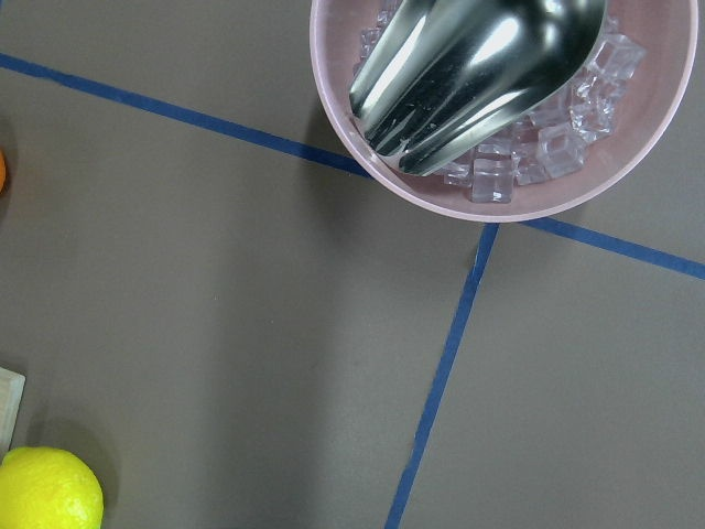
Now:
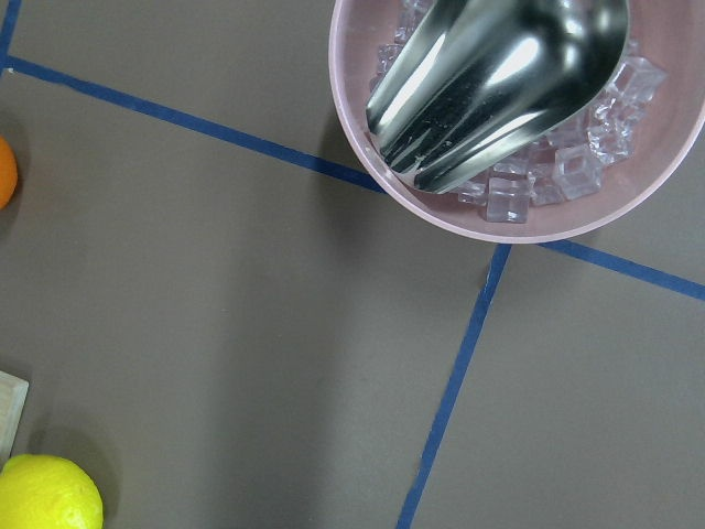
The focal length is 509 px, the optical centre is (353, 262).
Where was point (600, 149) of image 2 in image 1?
[583, 127]
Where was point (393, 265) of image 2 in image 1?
[383, 248]
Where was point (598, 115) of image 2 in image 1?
[580, 93]
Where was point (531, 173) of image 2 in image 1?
[515, 153]
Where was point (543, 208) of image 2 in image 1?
[528, 187]
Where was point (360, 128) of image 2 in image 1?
[344, 113]
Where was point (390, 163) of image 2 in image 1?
[375, 147]
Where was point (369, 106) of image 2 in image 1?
[352, 90]
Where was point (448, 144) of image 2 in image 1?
[432, 127]
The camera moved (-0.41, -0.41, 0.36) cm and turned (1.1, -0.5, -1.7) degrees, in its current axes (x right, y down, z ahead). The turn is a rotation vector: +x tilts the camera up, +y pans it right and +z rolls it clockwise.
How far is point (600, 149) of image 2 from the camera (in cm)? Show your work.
Same point in image 1: (583, 127)
Lens distortion: small
Without the rotation = (583, 127) rotated by (-1.1, 0.5, 1.7) degrees = (591, 144)
Parallax in x = 591 - 600 = -9 px, too small to triangulate
Depth by eye: about 30.4 cm
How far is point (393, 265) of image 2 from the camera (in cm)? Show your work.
Same point in image 1: (383, 248)
Lens distortion: small
Without the rotation = (383, 248) rotated by (-1.1, 0.5, 1.7) degrees = (388, 259)
Parallax in y = 259 - 265 = -6 px, too small to triangulate
Depth by eye: about 36.9 cm
